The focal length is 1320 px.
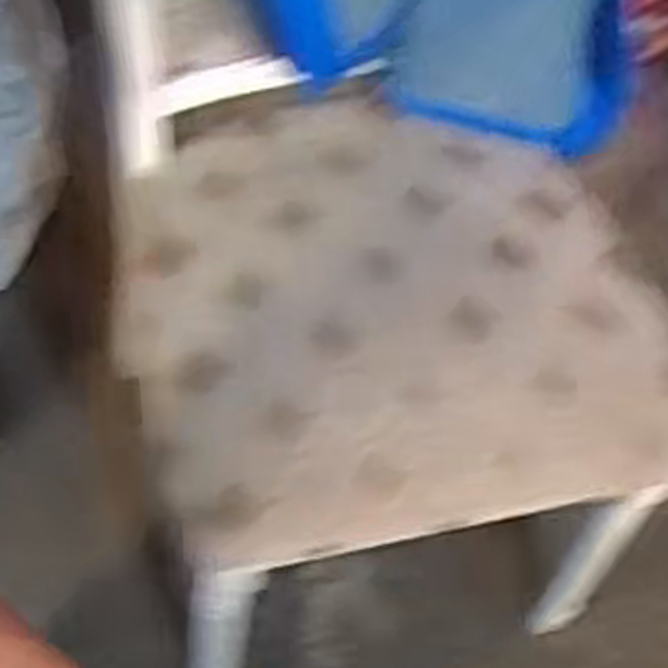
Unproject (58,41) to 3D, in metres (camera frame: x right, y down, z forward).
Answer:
(-0.374, -0.396, 1.792)

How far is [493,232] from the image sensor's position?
130.1 cm

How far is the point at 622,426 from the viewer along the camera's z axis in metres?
1.145

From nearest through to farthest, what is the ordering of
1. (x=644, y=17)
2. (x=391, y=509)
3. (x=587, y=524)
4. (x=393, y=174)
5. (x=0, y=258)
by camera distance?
(x=391, y=509), (x=393, y=174), (x=587, y=524), (x=0, y=258), (x=644, y=17)

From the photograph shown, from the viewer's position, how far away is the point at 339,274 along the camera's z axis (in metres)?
1.234

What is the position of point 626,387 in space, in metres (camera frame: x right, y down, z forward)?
(0.251, 0.047, 1.160)

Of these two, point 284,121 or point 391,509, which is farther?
point 284,121

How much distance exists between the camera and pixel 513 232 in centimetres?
128.9

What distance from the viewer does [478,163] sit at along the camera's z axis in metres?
1.329

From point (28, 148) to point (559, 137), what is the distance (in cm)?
76.2

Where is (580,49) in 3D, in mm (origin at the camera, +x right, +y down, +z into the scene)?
(224, -260, 1254)

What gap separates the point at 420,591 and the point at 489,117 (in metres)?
0.580

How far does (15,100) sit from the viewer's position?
177.9 centimetres

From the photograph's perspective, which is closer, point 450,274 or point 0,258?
point 450,274

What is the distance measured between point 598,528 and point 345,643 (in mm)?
330

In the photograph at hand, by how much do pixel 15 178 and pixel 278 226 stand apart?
2.108ft

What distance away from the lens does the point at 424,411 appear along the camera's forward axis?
111.5 centimetres

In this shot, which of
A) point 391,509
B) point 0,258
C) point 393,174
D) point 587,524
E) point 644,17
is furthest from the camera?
point 644,17

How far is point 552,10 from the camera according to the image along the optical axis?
1207 mm

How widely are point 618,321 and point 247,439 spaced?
355mm

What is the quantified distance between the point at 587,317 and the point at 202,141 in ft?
1.336

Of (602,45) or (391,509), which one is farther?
(602,45)

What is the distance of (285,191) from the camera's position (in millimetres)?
1272
